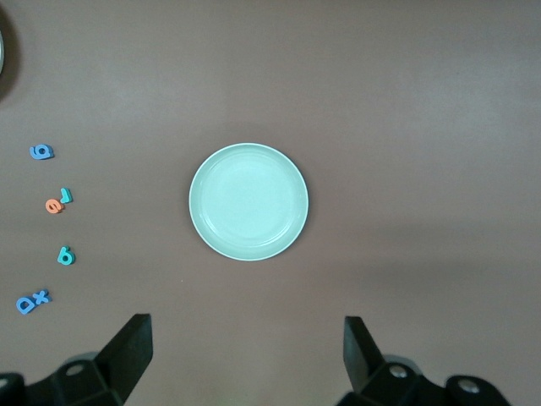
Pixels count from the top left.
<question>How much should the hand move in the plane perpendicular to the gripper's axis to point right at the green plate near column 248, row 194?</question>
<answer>left by 2.6 centimeters, then up by 3.1 centimeters</answer>
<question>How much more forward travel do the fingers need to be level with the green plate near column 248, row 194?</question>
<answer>40.5 centimeters</answer>
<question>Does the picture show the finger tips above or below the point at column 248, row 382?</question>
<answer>above</answer>
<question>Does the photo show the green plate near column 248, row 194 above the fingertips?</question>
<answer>yes</answer>
